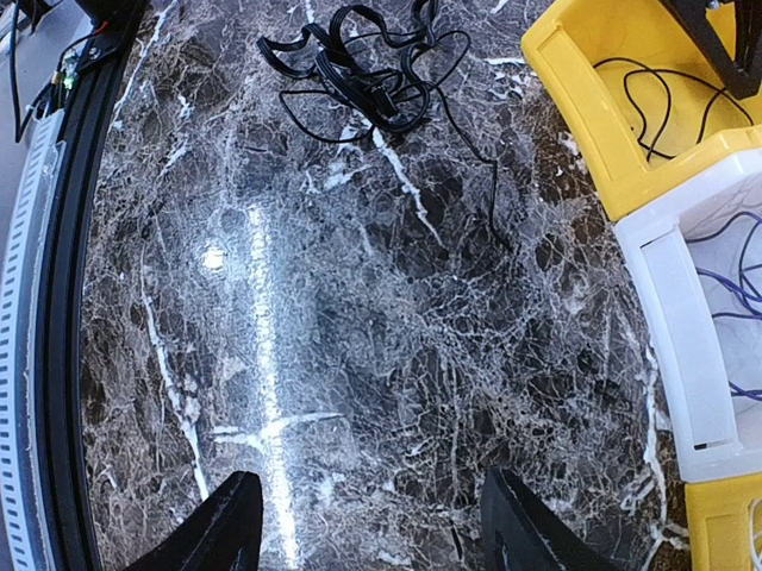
Prompt: Which border of the frame, right or left, lies nearest the yellow bin @ <578, 35>?
Response: Right

Prompt: Would someone who claims the yellow bin @ <578, 35> lies left of the image centre be mistaken?
Response: Yes

